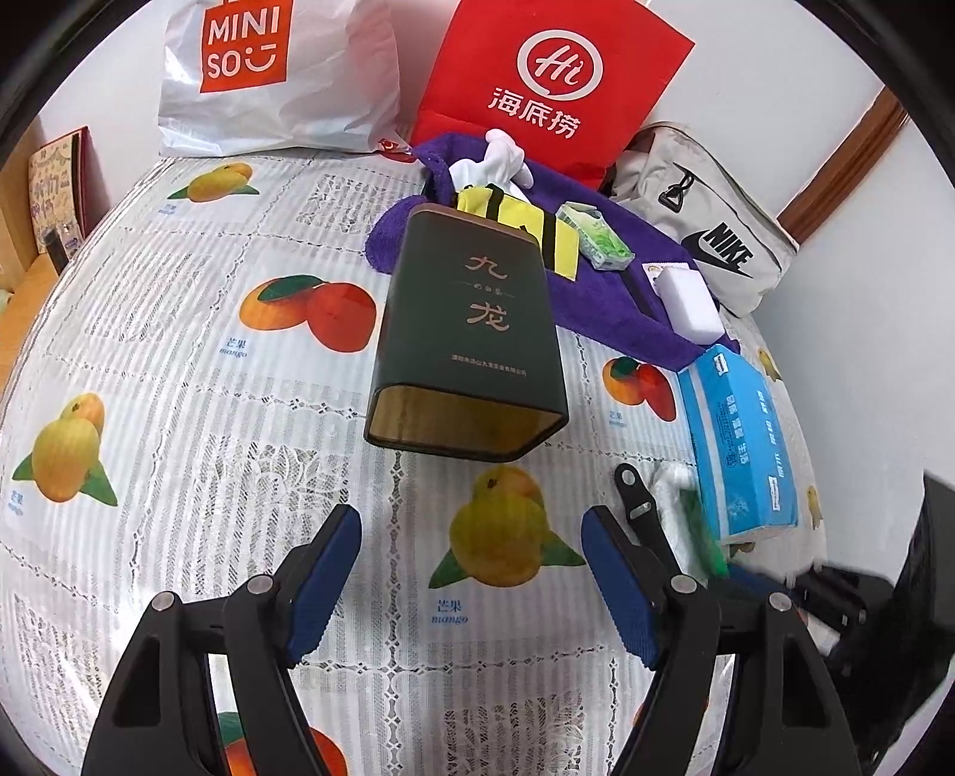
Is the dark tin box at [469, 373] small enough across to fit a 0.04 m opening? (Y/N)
N
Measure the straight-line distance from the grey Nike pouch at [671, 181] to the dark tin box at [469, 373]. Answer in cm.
43 cm
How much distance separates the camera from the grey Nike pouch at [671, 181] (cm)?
34 cm
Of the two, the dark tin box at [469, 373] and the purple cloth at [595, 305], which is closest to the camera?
the dark tin box
